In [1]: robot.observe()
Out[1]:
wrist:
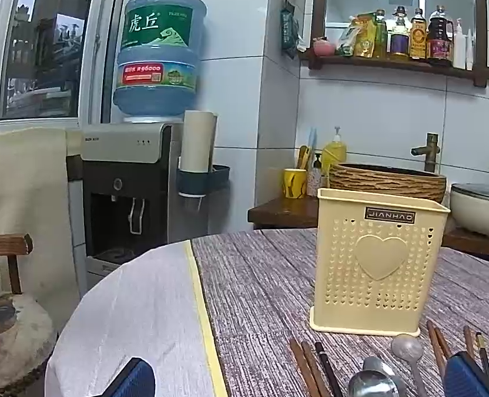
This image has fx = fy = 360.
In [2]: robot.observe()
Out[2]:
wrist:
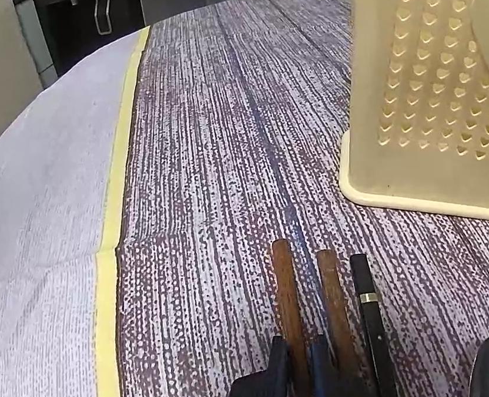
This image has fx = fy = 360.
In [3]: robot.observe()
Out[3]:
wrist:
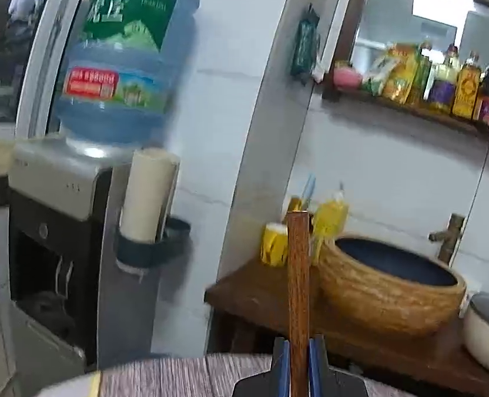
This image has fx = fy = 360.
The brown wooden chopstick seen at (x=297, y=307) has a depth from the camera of 11.6 cm.
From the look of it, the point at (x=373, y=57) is 104.5 cm from the camera.
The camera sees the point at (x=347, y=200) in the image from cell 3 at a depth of 110.4 cm.
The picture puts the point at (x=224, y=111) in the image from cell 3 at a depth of 81.4 cm.
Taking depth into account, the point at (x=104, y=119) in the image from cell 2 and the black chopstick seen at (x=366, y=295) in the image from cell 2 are 22.4 cm apart.
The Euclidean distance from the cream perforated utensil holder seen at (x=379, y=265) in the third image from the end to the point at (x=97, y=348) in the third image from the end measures 30.8 cm.
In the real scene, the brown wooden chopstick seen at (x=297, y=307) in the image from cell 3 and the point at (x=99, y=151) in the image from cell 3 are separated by 68.1 cm, point to point.
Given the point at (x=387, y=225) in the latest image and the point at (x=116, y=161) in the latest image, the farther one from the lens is the point at (x=387, y=225) in the latest image.
